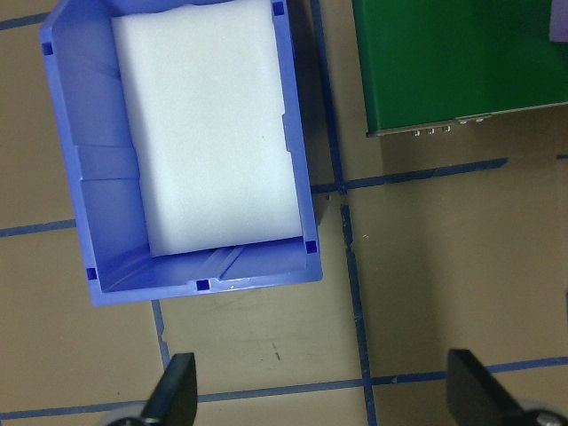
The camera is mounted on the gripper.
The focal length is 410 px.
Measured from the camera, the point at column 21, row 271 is 50.6 cm away.
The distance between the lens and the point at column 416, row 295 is 47.0 cm.
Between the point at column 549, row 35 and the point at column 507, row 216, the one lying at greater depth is the point at column 507, row 216.
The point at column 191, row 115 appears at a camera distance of 42.9 cm.
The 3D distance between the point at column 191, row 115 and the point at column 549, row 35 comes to 34.4 cm.
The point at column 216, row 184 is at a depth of 43.6 cm.
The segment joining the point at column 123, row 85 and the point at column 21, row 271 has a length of 26.9 cm.
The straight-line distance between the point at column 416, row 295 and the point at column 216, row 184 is 25.9 cm.
